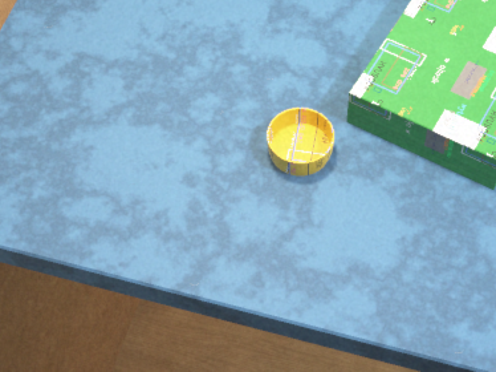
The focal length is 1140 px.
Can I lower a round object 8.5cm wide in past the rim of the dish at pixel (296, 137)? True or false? False
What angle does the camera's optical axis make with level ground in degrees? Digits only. 58
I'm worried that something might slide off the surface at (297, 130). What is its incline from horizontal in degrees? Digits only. 1
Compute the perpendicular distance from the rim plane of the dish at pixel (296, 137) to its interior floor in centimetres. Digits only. 1.9
